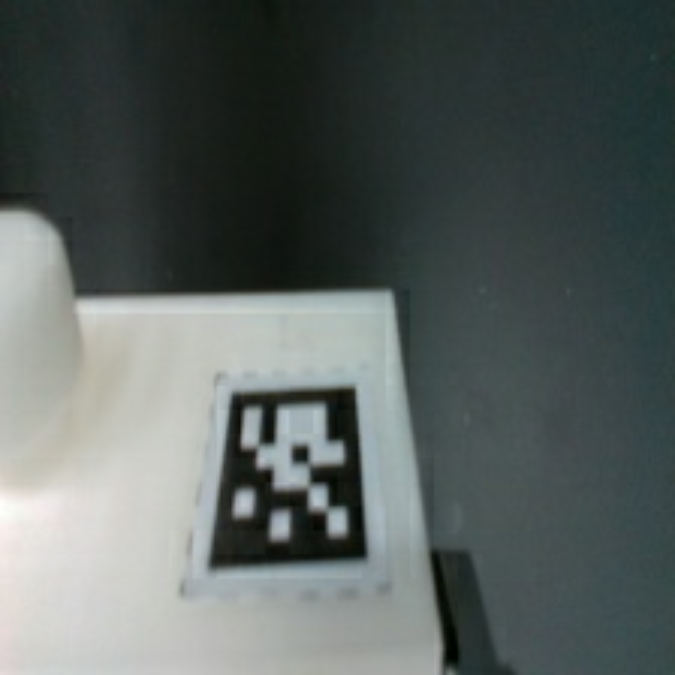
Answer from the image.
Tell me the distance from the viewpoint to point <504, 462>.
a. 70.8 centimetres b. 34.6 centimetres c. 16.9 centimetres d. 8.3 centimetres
c. 16.9 centimetres
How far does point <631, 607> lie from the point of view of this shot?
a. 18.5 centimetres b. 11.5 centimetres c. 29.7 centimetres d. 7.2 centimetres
a. 18.5 centimetres
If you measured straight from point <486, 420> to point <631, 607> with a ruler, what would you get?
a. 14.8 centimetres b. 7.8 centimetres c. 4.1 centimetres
b. 7.8 centimetres
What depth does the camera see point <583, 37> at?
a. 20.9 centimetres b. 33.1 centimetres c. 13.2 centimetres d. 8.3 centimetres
c. 13.2 centimetres
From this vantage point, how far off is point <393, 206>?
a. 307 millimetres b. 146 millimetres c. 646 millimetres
b. 146 millimetres
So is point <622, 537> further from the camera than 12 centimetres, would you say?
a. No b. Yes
b. Yes
